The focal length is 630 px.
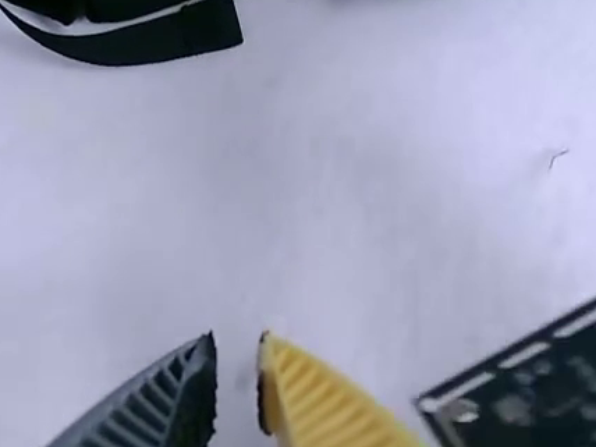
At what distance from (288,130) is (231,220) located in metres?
0.046

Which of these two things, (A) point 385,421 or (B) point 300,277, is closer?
(A) point 385,421

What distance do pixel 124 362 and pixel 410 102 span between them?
156mm

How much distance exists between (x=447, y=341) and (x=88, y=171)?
0.159 m

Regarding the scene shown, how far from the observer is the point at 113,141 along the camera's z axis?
0.859 ft

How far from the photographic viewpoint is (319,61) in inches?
10.74

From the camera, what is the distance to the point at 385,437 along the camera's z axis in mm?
98

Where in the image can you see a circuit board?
(577,428)

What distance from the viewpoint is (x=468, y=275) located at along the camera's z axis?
0.246m

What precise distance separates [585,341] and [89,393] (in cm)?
18.3

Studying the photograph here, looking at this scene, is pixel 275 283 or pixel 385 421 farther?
pixel 275 283

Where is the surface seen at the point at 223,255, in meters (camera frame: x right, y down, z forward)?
(-0.030, 0.013, 0.248)

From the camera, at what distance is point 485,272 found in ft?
0.808

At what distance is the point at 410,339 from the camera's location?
9.39 inches

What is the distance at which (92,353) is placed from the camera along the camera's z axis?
0.235m

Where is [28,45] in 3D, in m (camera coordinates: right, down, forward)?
(-0.120, -0.080, 0.276)

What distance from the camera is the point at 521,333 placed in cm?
23.9
